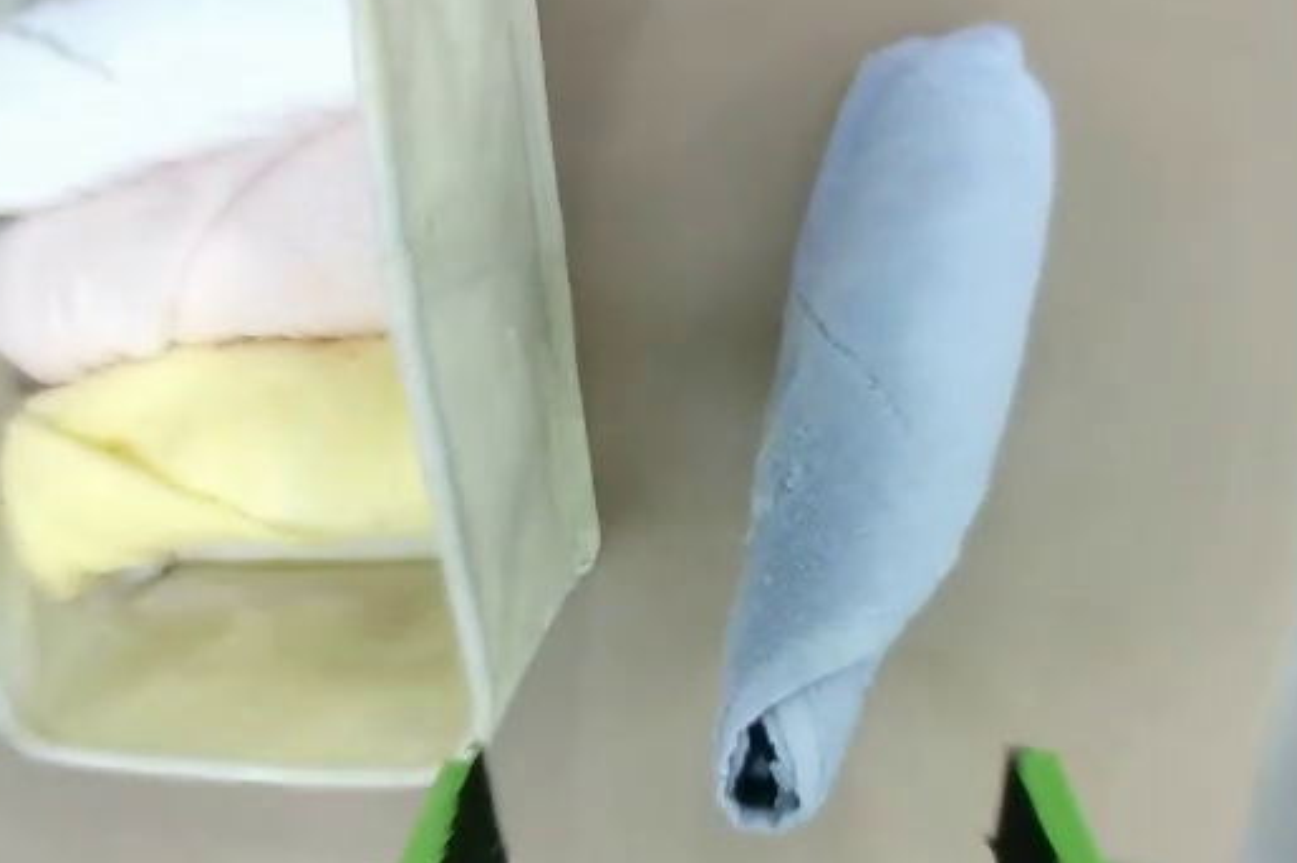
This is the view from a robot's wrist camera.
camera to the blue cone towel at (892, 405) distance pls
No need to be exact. The blue cone towel at (892, 405) lies at roughly 22 cm from the camera.
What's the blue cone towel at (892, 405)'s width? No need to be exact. From the image, the width of the blue cone towel at (892, 405) is estimated at 6 cm.
